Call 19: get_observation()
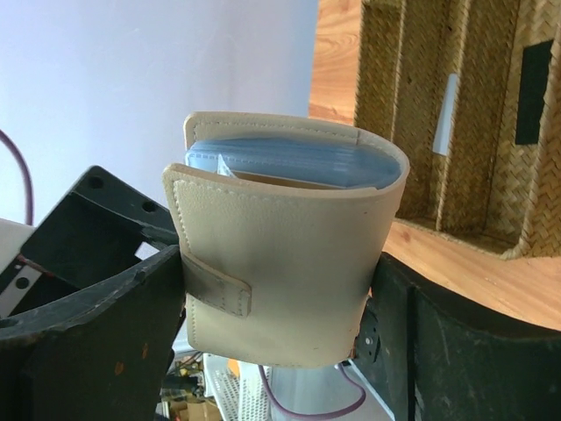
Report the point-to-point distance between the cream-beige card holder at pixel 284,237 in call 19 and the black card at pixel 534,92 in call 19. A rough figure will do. 32 centimetres
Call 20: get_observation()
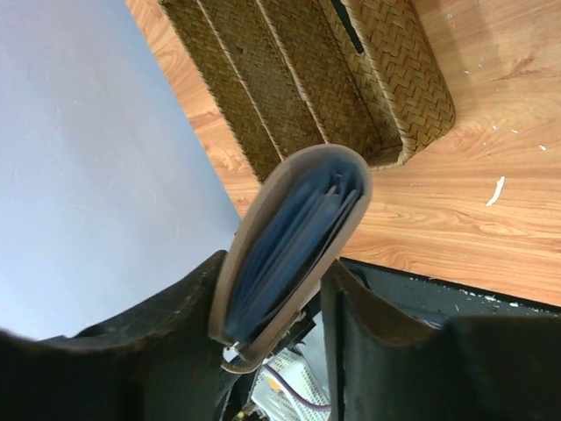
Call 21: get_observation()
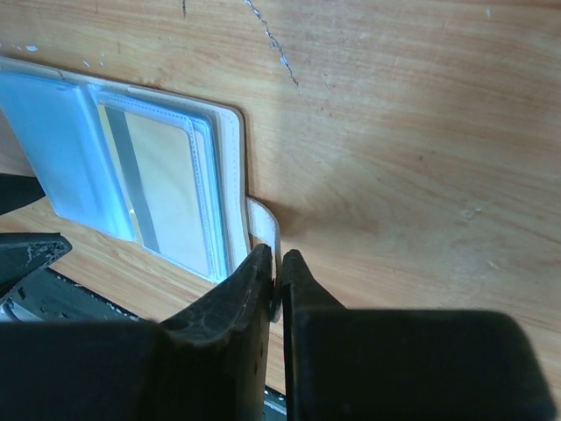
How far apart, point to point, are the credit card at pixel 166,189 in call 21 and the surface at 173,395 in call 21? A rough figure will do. 14 centimetres
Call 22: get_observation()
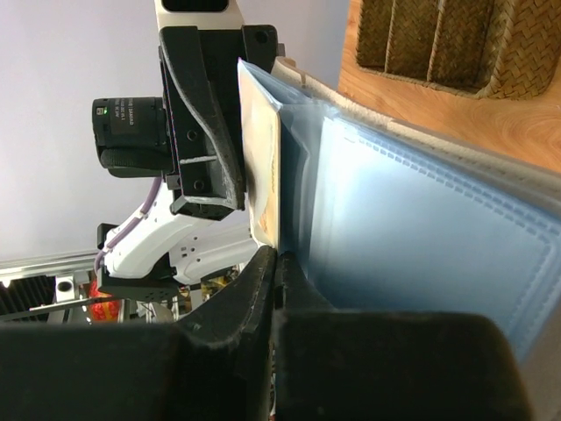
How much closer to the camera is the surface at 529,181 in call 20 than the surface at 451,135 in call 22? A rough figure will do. 16 centimetres
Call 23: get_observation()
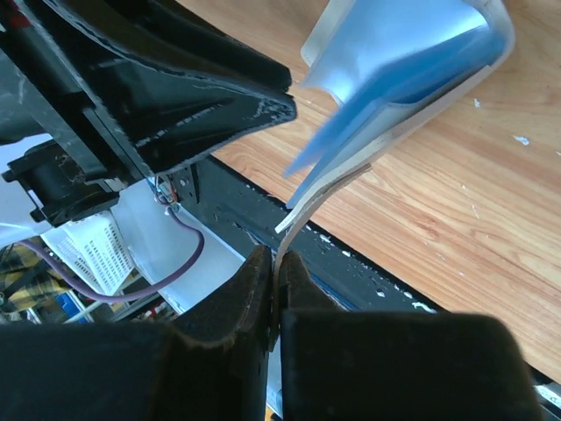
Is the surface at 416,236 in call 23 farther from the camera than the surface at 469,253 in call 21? Yes
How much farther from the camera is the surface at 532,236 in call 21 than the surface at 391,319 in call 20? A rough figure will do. 4 centimetres
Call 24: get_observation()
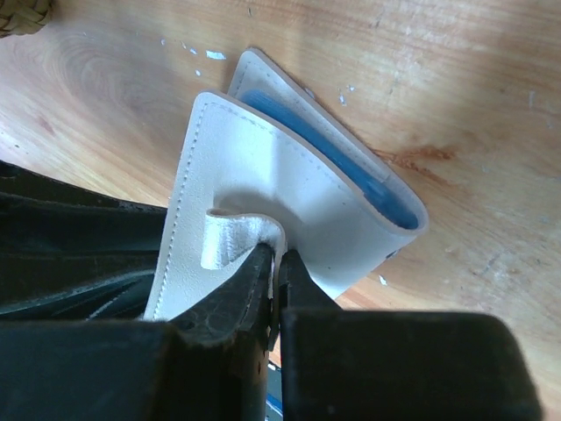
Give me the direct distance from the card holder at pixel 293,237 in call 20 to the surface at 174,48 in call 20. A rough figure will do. 58 centimetres
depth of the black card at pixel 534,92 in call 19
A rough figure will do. 31 centimetres
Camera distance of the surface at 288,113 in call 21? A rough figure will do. 14 centimetres
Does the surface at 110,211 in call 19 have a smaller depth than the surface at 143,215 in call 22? Yes
